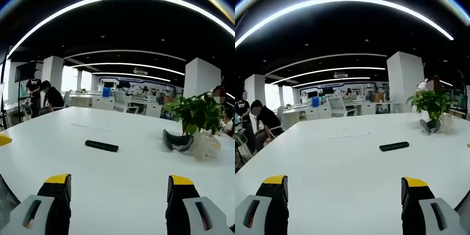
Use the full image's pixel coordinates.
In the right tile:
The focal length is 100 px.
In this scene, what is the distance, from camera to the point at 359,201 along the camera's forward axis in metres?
0.19

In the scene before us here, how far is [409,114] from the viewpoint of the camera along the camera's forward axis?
1.14 meters

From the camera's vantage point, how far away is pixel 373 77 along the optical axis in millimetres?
4843

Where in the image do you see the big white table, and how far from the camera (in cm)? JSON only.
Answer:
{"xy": [331, 166], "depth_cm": 33.2}

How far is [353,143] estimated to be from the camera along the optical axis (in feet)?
1.65

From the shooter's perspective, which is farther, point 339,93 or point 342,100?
point 339,93

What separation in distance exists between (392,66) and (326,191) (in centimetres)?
359.8

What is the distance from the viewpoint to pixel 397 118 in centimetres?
94.8

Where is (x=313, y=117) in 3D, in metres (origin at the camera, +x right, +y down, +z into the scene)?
(-0.997, -0.003, 2.530)

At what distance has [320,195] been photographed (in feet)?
0.66

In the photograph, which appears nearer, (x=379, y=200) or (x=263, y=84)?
(x=379, y=200)

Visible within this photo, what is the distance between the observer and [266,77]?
3.02 meters

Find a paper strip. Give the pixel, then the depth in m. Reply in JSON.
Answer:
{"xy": [353, 134], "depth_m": 0.634}

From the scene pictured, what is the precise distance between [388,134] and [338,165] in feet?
1.21

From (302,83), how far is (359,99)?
3.23 metres

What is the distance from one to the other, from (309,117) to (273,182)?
8.793ft

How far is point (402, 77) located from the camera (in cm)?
254.0

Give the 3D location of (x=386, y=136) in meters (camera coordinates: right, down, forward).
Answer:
(0.197, 0.106, 0.567)

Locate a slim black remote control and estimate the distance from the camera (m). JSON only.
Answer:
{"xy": [394, 146], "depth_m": 0.430}

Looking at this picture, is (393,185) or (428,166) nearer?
(393,185)
